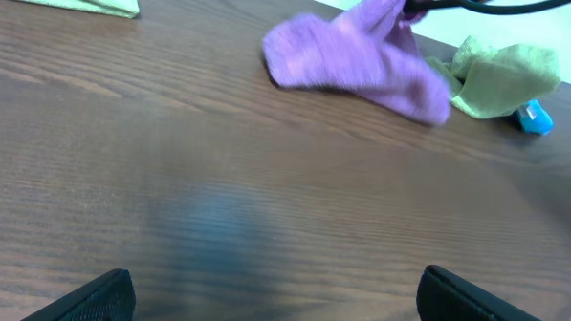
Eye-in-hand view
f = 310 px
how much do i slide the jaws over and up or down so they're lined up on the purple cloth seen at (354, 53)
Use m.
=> Right: 0.101m / up: 0.037m
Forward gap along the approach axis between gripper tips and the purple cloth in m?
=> About 0.325m
